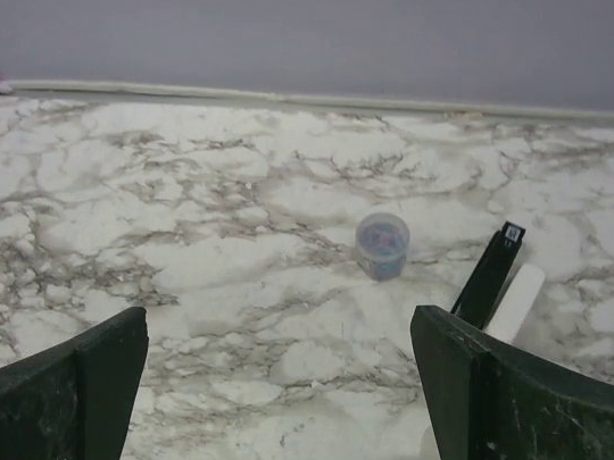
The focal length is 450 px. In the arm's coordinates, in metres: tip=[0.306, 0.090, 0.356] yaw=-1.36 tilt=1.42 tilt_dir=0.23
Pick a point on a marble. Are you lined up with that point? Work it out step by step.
Marble: at (281, 416)
Where the gripper would land if lowered vertically: (333, 452)
Gap right in the picture ≈ -0.052 m
Gap up in the picture ≈ 0.038 m
Picture right, in the arm's axes = (cos(yaw), sin(yaw)) = (cos(-1.36), sin(-1.36)) = (0.209, -0.978)
Picture up, in the arm's axes = (-sin(yaw), cos(yaw)) = (0.978, 0.209)
Move = gap right · picture right + gap up · picture up = -0.052 · (0.209, -0.978) + 0.038 · (0.978, 0.209) = (0.026, 0.059) m
Target = tip + move = (0.306, 0.090) + (0.026, 0.059) = (0.332, 0.149) m
Length of the move = √(0.026² + 0.059²) = 0.064 m
Lined up (within 0.02 m)? 0.064 ≥ 0.02, so no
